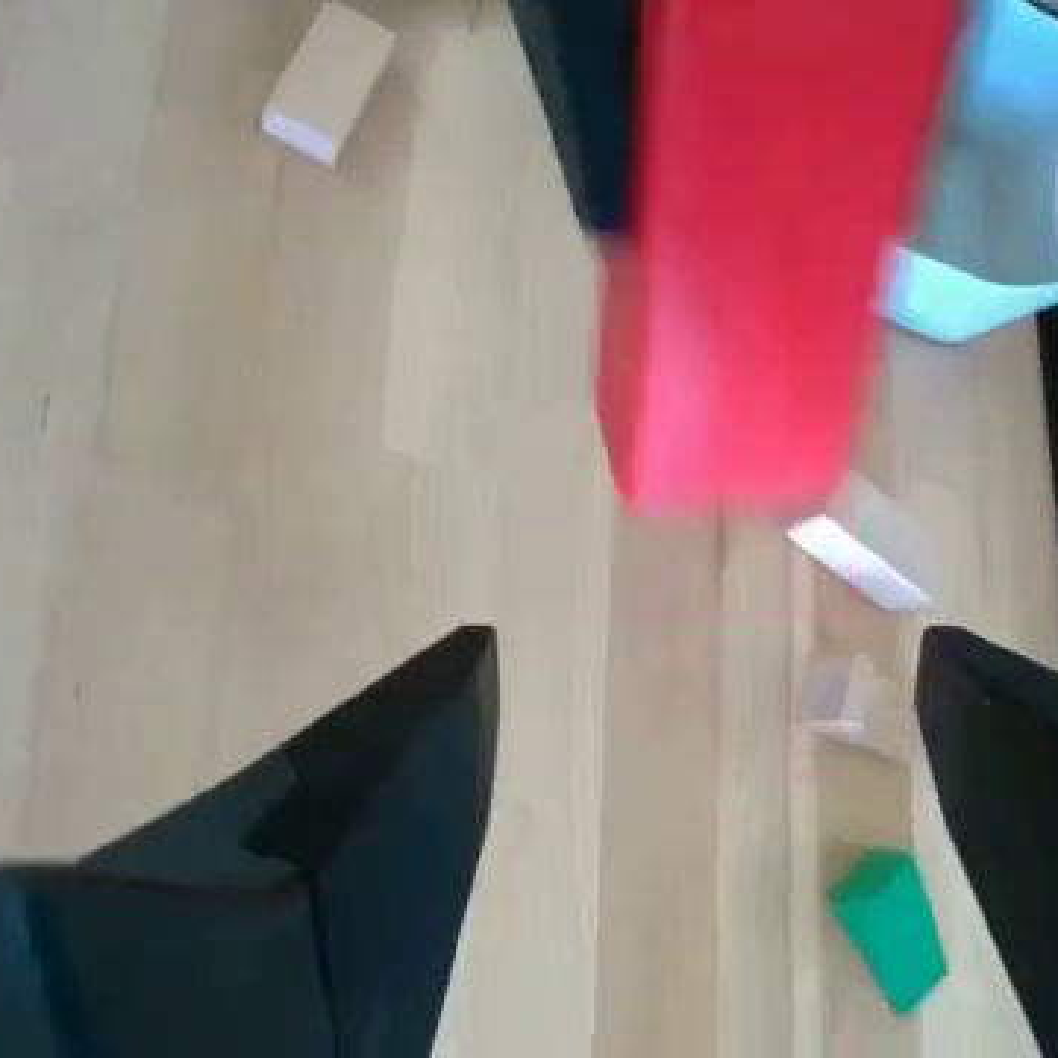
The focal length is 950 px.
Question: In the image, which direction should the green block at pixel (880, 897) be nudged to increase its distance from the pale wood block at pixel (336, 63), left or right?
Answer: right

Question: Compared with the pale wood block at pixel (336, 63), does the red block at pixel (794, 86) need the focus ring turned more toward minimum focus?
Answer: yes

Question: Using a camera frame where z increases straight out from the lens, is the z value of the red block at pixel (794, 86) larger than that of the pale wood block at pixel (336, 63)?
Answer: no

Question: Exchanging the green block at pixel (880, 897) with the pale wood block at pixel (336, 63), does the pale wood block at pixel (336, 63) travel toward the image's left or right side?
Answer: right

Question: From the middle of the image, which direction, left or right, should a sideways sweep go so that it meets the red block at pixel (794, 86) on its way to the border?
Answer: right

